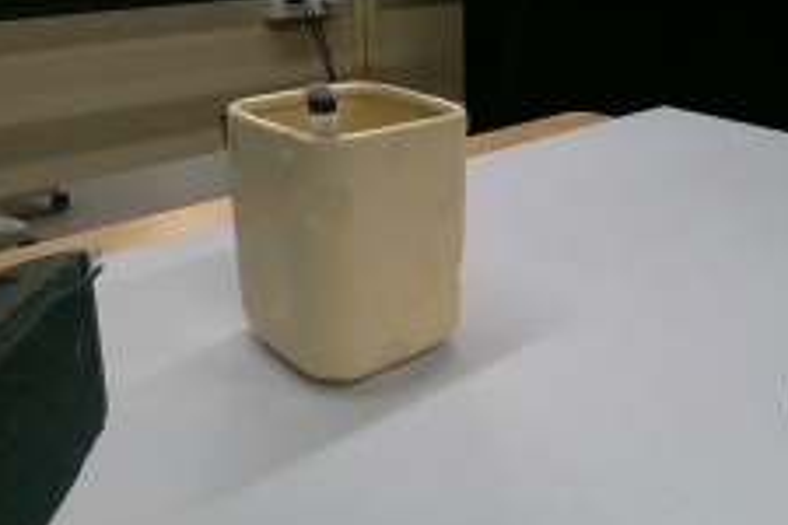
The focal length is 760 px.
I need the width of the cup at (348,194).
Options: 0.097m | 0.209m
0.097m
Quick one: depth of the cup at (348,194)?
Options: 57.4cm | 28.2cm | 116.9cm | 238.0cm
28.2cm
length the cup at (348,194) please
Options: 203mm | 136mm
136mm
